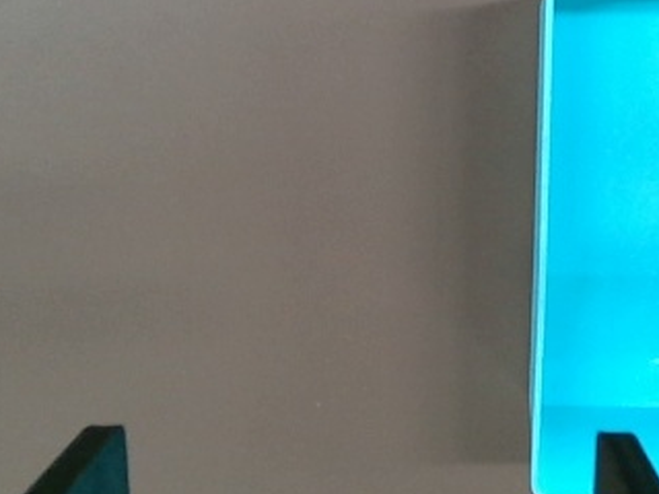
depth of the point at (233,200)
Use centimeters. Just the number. 56.7
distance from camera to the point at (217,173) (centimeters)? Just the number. 56.2
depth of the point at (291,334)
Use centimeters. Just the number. 59.3
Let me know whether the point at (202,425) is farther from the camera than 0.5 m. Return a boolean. True
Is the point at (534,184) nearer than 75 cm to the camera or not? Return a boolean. True
